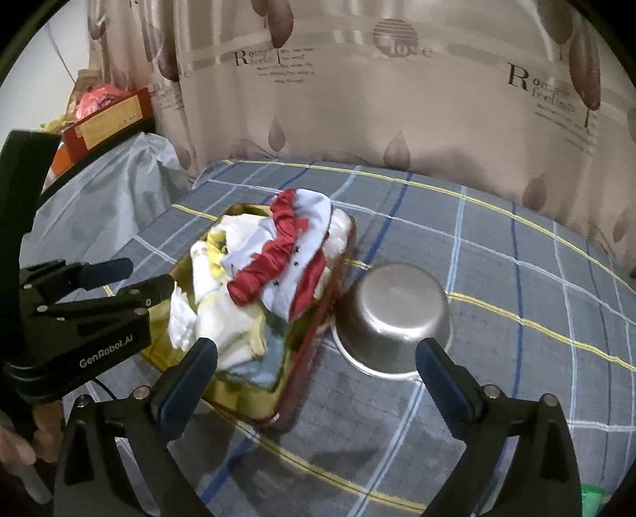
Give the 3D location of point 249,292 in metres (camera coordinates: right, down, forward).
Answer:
(-0.047, 0.016, 0.167)

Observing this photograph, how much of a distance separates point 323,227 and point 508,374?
22.9 cm

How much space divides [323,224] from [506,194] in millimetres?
391

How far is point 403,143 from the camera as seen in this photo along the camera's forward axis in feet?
1.248

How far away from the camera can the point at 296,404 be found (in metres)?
0.176

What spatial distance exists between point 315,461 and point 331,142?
1.678ft

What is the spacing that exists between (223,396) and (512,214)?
1.610ft

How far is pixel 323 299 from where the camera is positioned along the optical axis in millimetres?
206

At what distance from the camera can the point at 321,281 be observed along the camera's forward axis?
0.214 meters

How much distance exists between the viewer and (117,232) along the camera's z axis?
0.622 m

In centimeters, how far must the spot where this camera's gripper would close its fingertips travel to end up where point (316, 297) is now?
8.2

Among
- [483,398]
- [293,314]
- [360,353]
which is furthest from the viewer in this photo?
[360,353]

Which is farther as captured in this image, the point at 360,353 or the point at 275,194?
the point at 275,194

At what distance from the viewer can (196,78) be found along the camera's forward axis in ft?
1.270

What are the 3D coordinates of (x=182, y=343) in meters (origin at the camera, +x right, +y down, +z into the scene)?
(-0.136, 0.074, 0.212)

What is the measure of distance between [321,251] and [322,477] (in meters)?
0.180

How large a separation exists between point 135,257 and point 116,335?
34.9 cm

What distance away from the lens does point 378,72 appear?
30.4 centimetres

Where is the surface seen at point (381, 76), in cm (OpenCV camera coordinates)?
(10.9, -32.5, 30.7)

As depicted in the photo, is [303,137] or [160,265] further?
[303,137]

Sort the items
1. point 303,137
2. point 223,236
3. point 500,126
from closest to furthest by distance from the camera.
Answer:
point 223,236 < point 500,126 < point 303,137

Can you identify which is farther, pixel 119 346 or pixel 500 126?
pixel 500 126

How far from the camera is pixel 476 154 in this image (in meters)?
0.325

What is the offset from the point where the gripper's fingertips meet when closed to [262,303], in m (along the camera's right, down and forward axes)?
(-0.043, -0.011, 0.054)

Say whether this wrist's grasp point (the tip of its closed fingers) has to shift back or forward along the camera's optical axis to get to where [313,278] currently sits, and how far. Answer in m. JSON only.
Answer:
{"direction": "forward", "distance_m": 0.051}

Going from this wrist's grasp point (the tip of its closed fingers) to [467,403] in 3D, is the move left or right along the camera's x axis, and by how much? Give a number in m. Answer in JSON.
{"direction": "right", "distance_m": 0.048}

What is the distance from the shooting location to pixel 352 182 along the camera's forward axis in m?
0.421
